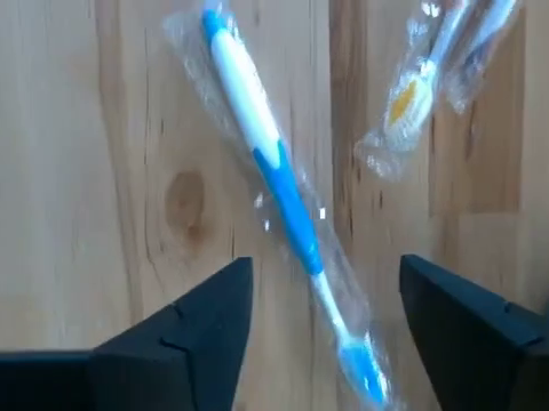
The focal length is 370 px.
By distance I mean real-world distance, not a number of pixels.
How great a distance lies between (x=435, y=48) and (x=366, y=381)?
15.5cm

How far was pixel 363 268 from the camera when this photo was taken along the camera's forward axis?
0.549 feet

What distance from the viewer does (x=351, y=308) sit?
0.556ft

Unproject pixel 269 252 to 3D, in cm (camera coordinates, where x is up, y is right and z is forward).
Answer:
(-2.1, -0.2, 16.7)

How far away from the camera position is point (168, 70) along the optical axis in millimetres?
159

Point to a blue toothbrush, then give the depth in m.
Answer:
(268,171), 0.160 m

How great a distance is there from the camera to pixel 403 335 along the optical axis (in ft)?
0.560

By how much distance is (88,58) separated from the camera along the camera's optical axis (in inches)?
6.26

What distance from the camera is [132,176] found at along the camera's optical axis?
0.164 metres

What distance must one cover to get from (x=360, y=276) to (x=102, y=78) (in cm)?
14.2

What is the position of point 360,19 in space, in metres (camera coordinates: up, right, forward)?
(0.080, 0.037, 0.156)

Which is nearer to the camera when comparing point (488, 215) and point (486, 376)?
point (486, 376)

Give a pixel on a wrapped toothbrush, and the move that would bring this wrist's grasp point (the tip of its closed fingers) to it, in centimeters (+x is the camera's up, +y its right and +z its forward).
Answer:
(414, 101), offset (6.4, 4.3, 4.8)

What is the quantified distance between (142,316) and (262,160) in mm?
89

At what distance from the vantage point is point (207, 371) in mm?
67

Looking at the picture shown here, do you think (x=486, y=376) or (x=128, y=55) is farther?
(x=128, y=55)

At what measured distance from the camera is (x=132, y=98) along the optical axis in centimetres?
16.1

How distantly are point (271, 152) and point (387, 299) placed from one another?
0.086 metres
